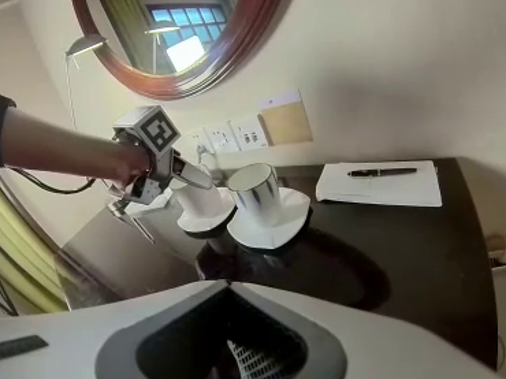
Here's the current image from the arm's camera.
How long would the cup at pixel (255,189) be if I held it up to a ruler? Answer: approx. 10.0 centimeters
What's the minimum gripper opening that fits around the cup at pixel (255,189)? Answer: approx. 6.5 centimeters
